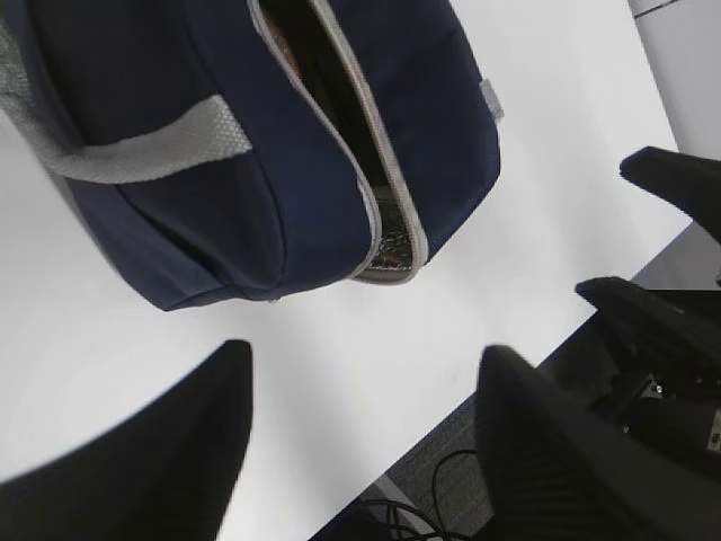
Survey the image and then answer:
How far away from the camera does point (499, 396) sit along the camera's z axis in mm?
108

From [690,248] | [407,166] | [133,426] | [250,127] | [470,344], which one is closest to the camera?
[133,426]

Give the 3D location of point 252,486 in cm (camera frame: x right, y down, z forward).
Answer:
(-7.6, 16.5, 39.4)

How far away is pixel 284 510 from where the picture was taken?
1.324ft

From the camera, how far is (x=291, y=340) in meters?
0.42

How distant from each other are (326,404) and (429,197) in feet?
0.80

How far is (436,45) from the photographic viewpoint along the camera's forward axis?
0.23 m

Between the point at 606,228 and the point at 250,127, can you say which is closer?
the point at 250,127

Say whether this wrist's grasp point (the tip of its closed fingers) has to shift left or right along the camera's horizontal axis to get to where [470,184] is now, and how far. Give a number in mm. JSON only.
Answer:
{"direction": "right", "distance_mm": 44}

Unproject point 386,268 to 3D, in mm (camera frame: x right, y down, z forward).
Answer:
(12, 7, 252)

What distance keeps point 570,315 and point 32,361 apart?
1.565 feet

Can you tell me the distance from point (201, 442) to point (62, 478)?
24 mm

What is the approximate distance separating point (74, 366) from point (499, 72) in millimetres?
456

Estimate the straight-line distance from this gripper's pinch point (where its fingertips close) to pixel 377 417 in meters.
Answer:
0.34

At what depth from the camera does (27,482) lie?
0.212 ft

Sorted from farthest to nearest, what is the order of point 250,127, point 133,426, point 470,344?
point 470,344, point 250,127, point 133,426

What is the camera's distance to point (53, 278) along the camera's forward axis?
1.135 ft

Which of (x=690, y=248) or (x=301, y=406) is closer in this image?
(x=301, y=406)

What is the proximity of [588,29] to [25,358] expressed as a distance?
0.64 metres

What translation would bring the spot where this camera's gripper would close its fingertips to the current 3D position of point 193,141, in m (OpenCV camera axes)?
(-0.052, -0.065, 0.044)

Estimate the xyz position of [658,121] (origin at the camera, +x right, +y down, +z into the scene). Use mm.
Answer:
(367, -162, 690)

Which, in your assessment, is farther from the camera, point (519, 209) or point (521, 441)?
point (519, 209)

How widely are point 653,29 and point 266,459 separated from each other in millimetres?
677

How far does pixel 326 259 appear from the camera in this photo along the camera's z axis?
19.5 cm

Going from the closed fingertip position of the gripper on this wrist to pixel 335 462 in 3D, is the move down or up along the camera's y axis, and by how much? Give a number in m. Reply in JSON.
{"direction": "down", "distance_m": 0.129}

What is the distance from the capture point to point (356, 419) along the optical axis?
439 mm

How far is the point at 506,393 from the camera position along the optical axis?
0.10 metres
